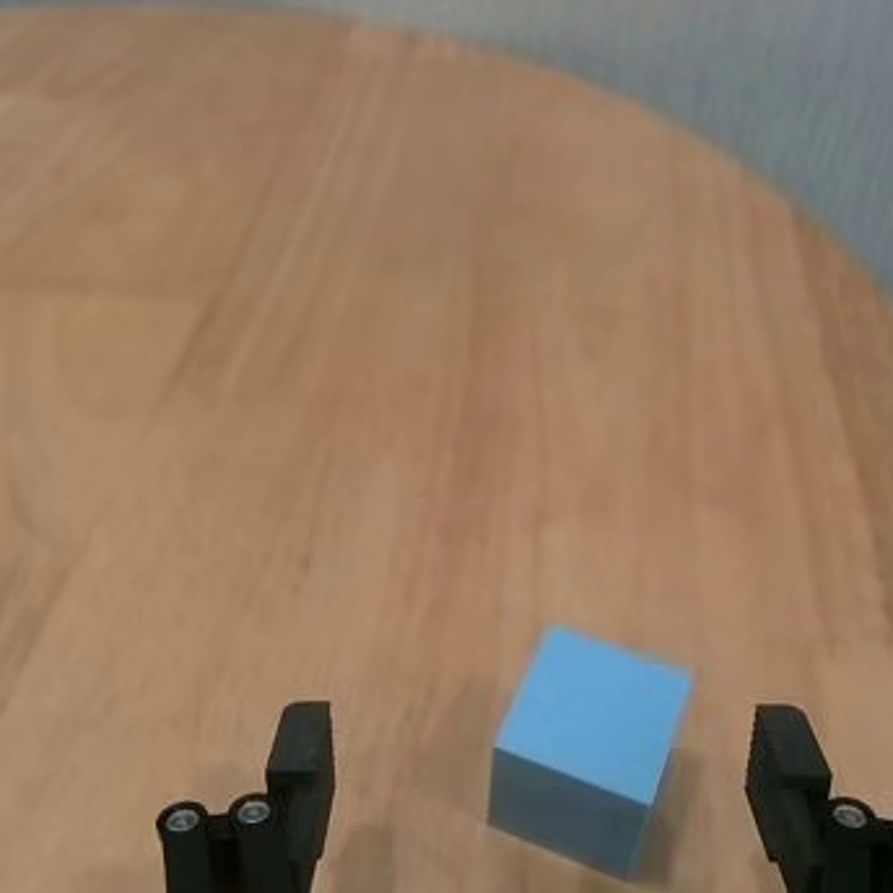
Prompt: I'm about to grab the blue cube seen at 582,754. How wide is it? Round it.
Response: ~0.03 metres.

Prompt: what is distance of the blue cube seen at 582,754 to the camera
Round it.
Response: ~0.18 metres.

